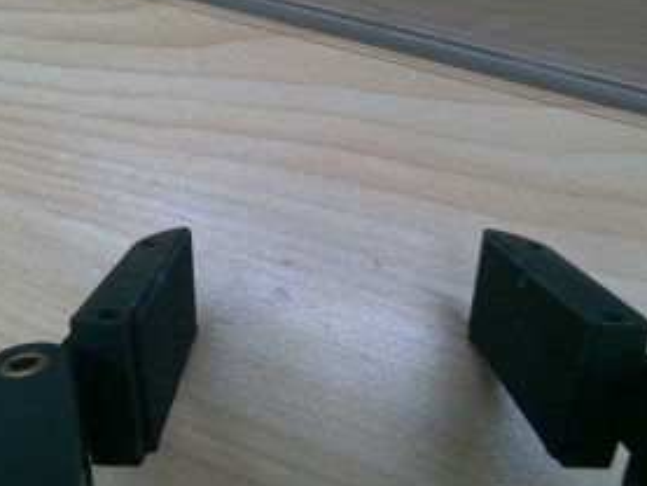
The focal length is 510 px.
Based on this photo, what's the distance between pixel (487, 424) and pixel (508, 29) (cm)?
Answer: About 12.0 centimetres apart.
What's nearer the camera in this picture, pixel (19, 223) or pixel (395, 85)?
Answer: I'd say pixel (19, 223).
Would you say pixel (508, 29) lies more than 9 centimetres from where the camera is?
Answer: yes
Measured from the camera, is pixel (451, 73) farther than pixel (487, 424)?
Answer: yes
